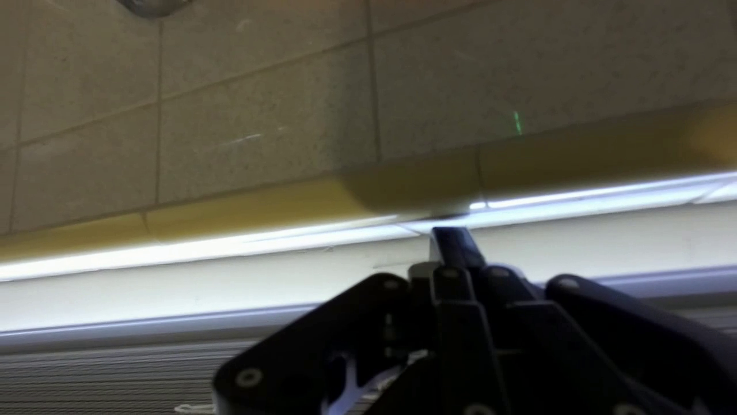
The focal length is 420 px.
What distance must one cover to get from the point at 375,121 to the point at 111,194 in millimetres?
139

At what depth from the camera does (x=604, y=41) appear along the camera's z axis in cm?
13.0

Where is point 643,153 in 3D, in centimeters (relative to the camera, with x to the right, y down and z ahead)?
(7.8, -1.6, 12.1)

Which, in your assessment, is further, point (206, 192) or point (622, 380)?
point (206, 192)

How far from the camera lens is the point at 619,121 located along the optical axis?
0.124 meters

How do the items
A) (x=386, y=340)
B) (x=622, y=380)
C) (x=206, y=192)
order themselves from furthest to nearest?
(x=206, y=192), (x=386, y=340), (x=622, y=380)

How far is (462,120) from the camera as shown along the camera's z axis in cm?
14.3

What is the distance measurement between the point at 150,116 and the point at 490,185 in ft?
0.526

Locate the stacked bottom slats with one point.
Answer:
(114, 369)

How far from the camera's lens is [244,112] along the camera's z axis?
0.586ft

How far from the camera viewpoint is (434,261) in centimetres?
14.8

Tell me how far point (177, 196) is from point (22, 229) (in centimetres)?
11.0

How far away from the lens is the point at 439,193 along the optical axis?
0.146 metres

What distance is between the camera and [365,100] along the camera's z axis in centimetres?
15.7

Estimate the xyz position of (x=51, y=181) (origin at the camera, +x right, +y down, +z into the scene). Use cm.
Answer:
(-16.8, -1.4, 22.3)

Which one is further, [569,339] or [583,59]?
[583,59]

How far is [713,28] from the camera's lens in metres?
0.120

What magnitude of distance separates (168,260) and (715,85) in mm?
262
